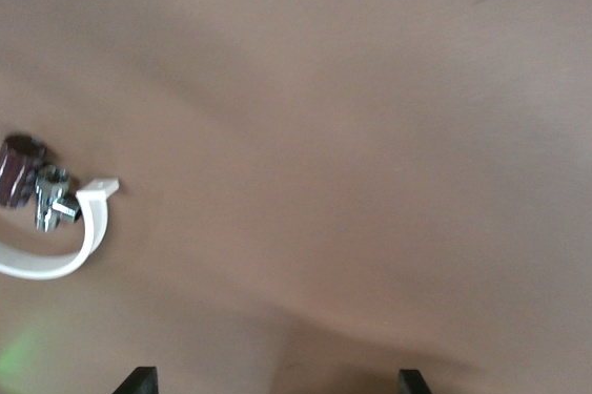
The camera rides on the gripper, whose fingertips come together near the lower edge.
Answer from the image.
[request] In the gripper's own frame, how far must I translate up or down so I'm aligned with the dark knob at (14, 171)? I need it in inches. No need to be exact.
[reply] 4in up.
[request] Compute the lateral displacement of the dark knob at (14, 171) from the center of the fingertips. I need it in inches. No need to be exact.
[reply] 9in to the left.
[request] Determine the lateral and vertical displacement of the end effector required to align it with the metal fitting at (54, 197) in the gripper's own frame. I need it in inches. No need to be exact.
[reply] 8in to the left; 3in up.
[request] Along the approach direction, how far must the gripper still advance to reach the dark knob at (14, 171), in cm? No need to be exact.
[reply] 17cm.
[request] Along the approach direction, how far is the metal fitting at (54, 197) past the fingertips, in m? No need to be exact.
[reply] 0.19m.
